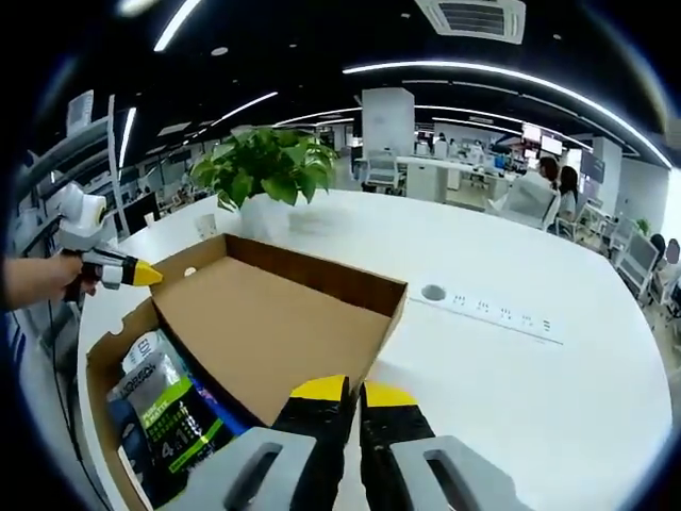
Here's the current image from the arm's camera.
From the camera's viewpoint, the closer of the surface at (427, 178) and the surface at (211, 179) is the surface at (211, 179).
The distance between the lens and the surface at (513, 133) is 4172 millimeters.
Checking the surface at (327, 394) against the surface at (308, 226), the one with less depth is the surface at (327, 394).
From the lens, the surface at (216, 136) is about 4678 millimeters away.
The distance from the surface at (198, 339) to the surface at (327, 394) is 151 millimeters.
